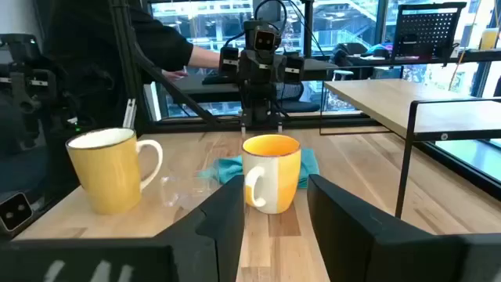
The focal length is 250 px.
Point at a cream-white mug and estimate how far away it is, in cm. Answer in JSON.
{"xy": [110, 168], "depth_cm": 37.6}
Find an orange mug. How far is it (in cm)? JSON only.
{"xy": [273, 172], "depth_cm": 34.4}
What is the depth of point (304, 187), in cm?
44.9
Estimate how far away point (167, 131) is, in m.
0.78
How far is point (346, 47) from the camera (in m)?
3.34
